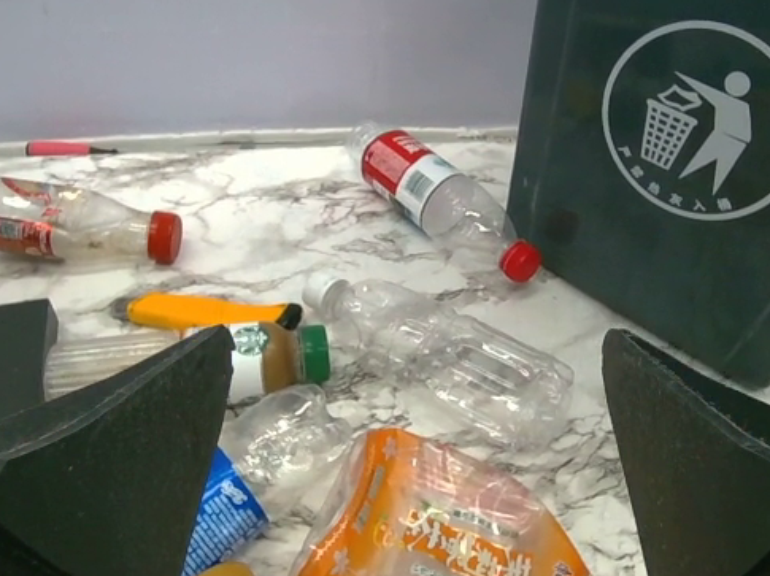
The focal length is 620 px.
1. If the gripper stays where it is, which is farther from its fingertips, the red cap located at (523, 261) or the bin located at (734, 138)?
red cap
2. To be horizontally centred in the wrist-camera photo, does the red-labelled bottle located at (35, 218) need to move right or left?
right
